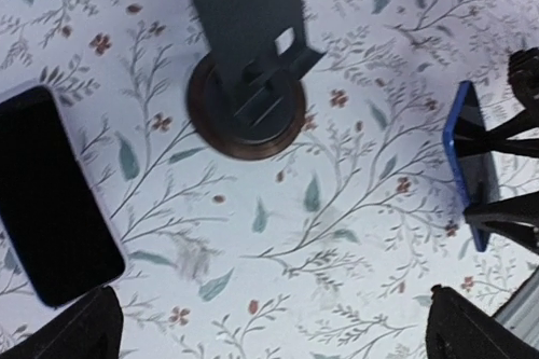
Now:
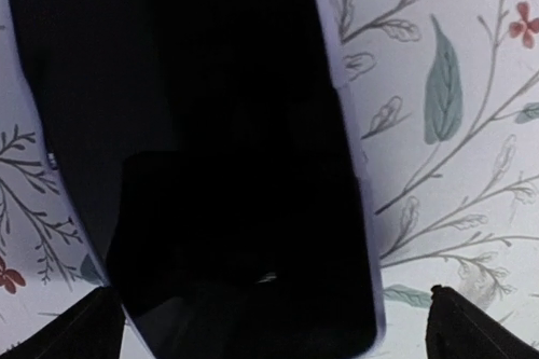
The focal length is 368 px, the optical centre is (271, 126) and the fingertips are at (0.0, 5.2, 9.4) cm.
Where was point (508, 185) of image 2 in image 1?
[178, 192]
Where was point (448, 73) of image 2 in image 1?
[129, 151]
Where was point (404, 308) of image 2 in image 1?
[151, 265]
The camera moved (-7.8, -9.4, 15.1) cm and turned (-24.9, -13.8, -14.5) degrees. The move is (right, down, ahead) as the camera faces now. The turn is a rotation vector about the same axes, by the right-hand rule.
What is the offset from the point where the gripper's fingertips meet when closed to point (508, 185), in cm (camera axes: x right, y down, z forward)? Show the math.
Same point in image 1: (178, 192)
Lens distortion: too large to triangulate
Depth by eye ~ 10.4 cm
Right of the camera ~ 7.9 cm
Down from the camera ~ 2.0 cm
Offset = (right, down, depth) - fingertips = (7.9, 2.0, 10.4) - (0.0, 5.2, 9.4) = (7.9, -3.2, 1.0) cm
Would closing now pinch that exact spot? no
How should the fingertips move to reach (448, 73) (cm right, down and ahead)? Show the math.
Same point in image 1: (129, 151)
Lens distortion: too large to triangulate
Depth by eye ~ 9.3 cm
Right of the camera ~ 4.9 cm
Down from the camera ~ -1.5 cm
Offset = (right, down, depth) - fingertips = (4.9, -1.5, 9.3) - (0.0, 5.2, 9.4) = (4.9, -6.7, -0.1) cm
Would closing now pinch that exact spot? no
